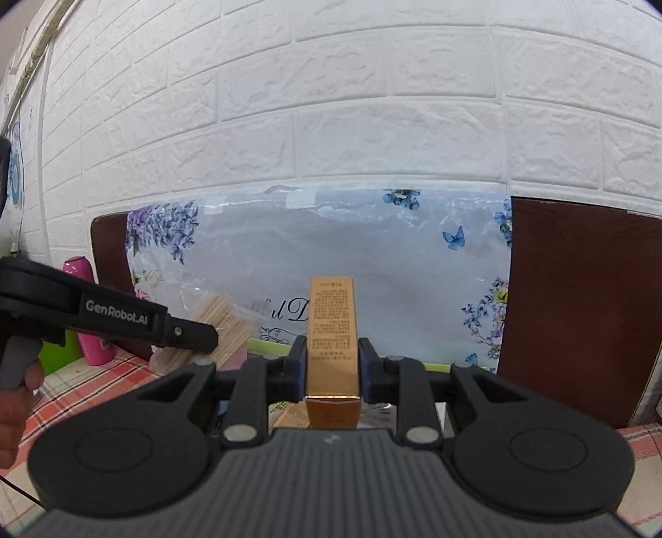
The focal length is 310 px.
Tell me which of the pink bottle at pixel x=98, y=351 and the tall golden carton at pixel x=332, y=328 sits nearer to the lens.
the tall golden carton
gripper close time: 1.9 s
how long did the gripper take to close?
The gripper took 1.9 s to close.
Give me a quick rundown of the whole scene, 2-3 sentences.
A black gripper has a tall golden box between its jaws, with a second black GenRobot.AI device held by a hand at the left. Behind are a bag of thin wooden sticks, a pink bottle and a checked cloth. A floral plastic sheet hangs over a dark brown panel against a white brick-pattern wall.
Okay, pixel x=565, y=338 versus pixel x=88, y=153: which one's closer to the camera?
pixel x=565, y=338
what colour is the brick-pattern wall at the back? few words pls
White
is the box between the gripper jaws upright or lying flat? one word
Upright
